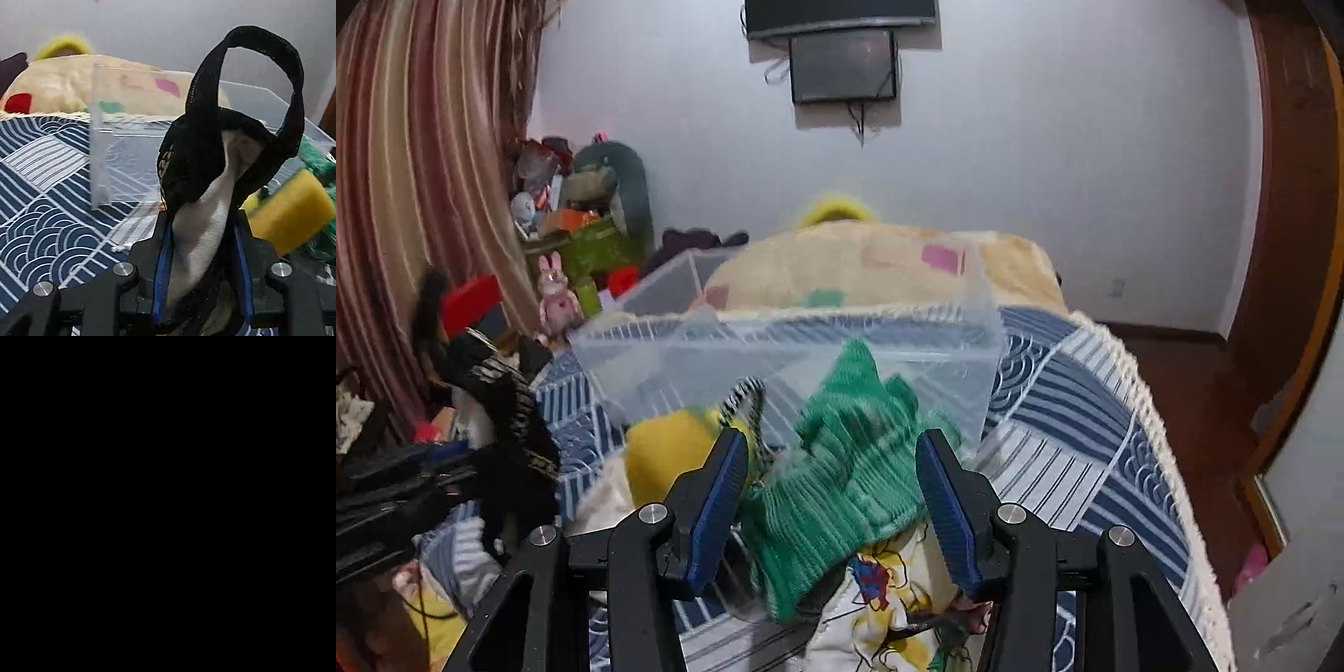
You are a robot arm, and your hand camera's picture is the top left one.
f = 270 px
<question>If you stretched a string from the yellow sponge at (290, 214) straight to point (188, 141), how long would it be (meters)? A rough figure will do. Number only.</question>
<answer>0.09</answer>
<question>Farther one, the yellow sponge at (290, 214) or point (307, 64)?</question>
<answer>point (307, 64)</answer>
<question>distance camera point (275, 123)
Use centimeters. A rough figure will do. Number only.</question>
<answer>36</answer>
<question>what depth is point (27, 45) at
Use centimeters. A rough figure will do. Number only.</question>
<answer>126</answer>
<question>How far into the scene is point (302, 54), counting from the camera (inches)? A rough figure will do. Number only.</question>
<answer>71</answer>
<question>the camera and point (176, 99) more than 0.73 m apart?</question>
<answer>No</answer>
